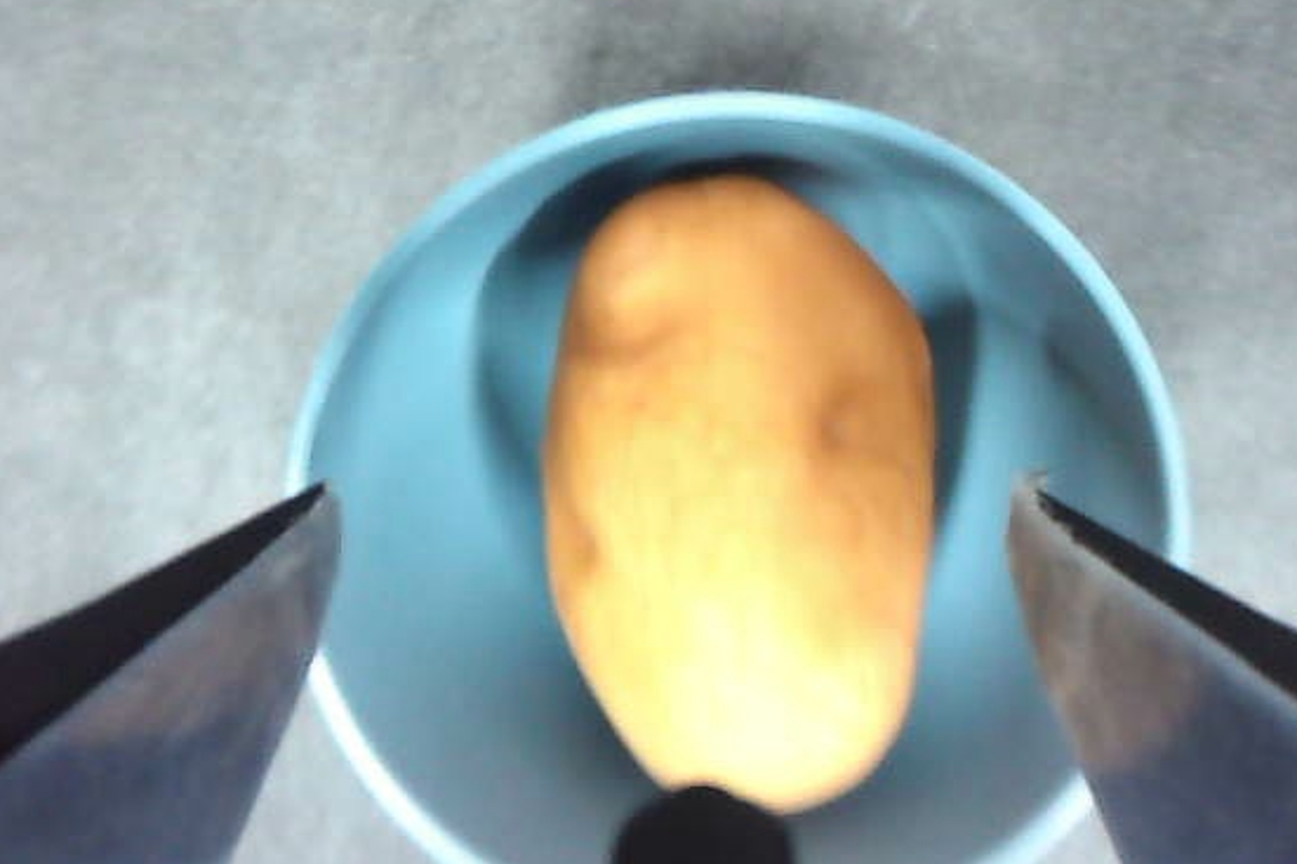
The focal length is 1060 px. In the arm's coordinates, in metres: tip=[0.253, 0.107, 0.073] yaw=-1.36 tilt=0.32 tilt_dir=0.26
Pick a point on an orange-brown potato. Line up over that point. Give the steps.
Orange-brown potato: pixel (737, 483)
Spot straight below the gripper: (689, 508)
Offset right in the image ≈ 0.006 m
Offset up in the image ≈ 0.003 m
Image right, in the arm's axes = (cos(yaw), sin(yaw)) = (cos(-1.36), sin(-1.36)) = (0.209, -0.978)
Image up, in the arm's axes = (-sin(yaw), cos(yaw)) = (0.978, 0.209)
Move = offset right × image right + offset up × image up = 0.006 × (0.209, -0.978) + 0.003 × (0.978, 0.209) = (0.004, -0.005) m
Target = tip + move = (0.253, 0.107) + (0.004, -0.005) = (0.257, 0.102) m
Distance to move = √(0.004² + (-0.005)²) = 0.006 m
Lined up before moving (within 0.02 m)? 0.006 < 0.02, so yes
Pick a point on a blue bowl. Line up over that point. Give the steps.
Blue bowl: pixel (401, 519)
Spot straight below the gripper: (689, 508)
Offset right in the image ≈ -0.044 m
Offset up in the image ≈ -0.010 m
Image right, in the arm's axes = (cos(yaw), sin(yaw)) = (cos(-1.36), sin(-1.36)) = (0.209, -0.978)
Image up, in the arm's axes = (-sin(yaw), cos(yaw)) = (0.978, 0.209)
Move = offset right × image right + offset up × image up = -0.044 × (0.209, -0.978) + (-0.010) × (0.978, 0.209) = (-0.019, 0.041) m
Target = tip + move = (0.253, 0.107) + (-0.019, 0.041) = (0.234, 0.148) m
Distance to move = √((-0.019)² + 0.041²) = 0.045 m
Lined up before moving (within 0.02 m)? 0.045 ≥ 0.02, so no
